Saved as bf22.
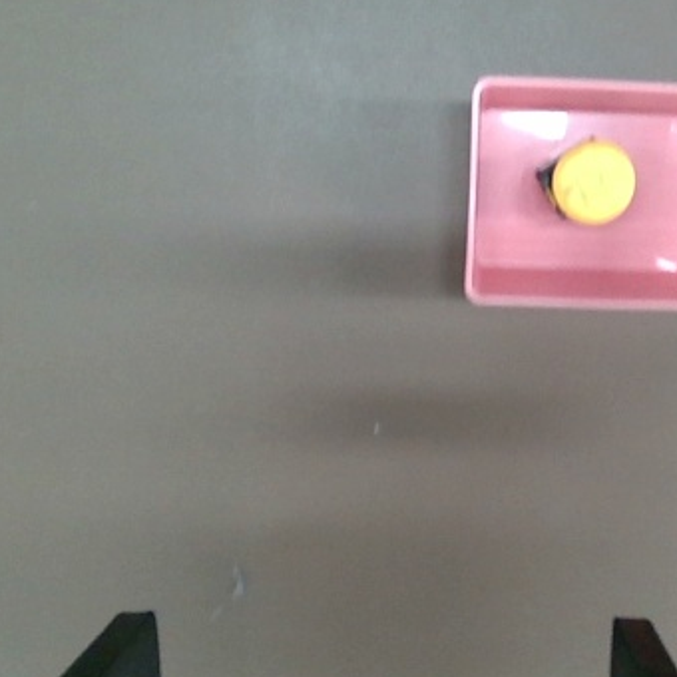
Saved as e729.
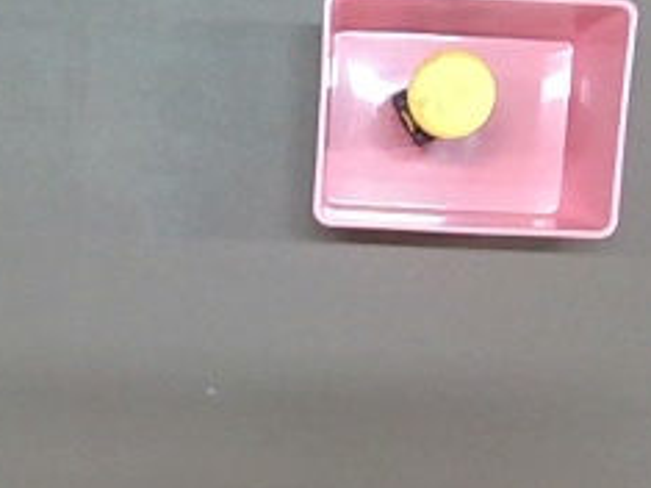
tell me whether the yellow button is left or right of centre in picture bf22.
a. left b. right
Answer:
b
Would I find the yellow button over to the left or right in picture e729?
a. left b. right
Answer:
b
